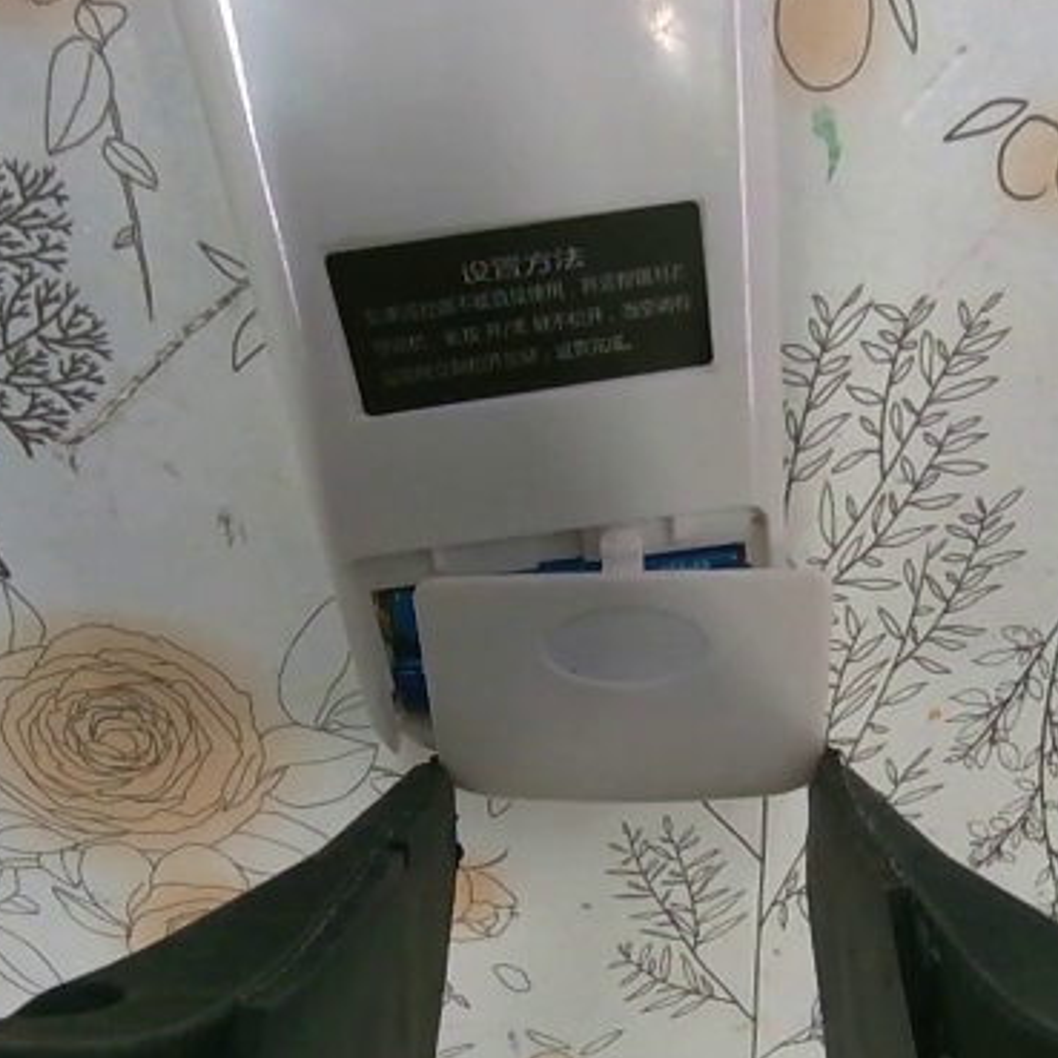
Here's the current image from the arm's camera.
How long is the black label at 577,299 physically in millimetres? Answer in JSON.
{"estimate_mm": 36}
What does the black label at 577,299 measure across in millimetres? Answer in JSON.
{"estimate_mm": 16}
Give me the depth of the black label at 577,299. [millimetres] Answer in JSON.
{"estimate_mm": 113}
